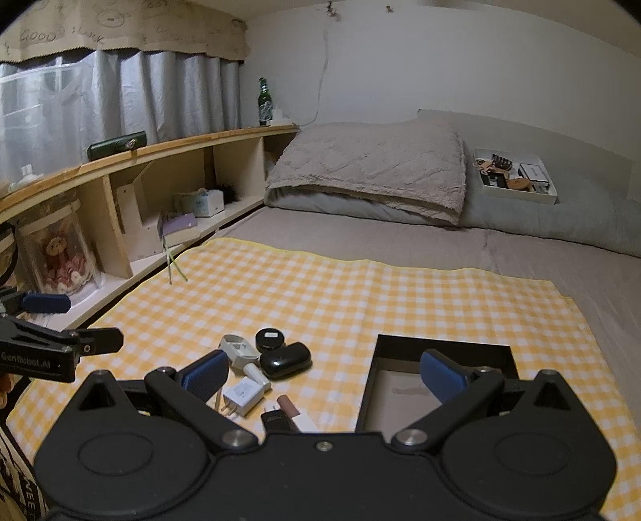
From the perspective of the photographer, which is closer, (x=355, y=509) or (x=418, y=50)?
(x=355, y=509)

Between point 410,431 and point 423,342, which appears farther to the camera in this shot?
point 423,342

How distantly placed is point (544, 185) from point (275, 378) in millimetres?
1131

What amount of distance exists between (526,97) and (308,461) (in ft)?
4.910

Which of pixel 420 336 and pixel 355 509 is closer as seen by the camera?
pixel 355 509

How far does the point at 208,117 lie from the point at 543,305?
1405 mm

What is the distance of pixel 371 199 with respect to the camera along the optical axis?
101.5 cm

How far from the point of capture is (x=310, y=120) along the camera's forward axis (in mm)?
1287

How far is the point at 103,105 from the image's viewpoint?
63.0cm

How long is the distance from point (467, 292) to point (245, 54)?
150.9 centimetres

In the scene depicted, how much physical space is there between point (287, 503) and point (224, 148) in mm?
1284

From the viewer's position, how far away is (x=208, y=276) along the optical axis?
2.190 feet

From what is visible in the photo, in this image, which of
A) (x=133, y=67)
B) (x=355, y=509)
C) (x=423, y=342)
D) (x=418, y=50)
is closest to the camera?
(x=355, y=509)

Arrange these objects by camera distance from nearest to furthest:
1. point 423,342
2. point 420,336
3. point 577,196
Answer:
point 423,342 < point 420,336 < point 577,196

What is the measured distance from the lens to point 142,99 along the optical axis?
76.6 centimetres

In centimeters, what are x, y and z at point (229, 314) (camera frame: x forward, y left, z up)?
(55.4, 19.0, -7.0)

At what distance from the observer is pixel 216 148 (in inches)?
44.12

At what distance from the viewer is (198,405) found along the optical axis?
6.6 cm

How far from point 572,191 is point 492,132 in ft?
1.413

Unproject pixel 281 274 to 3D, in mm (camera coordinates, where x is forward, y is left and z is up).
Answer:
(696, 109, 9)

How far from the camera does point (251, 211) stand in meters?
1.098

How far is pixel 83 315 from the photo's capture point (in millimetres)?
470

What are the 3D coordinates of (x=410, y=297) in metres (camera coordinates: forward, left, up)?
(0.614, -0.177, -0.041)
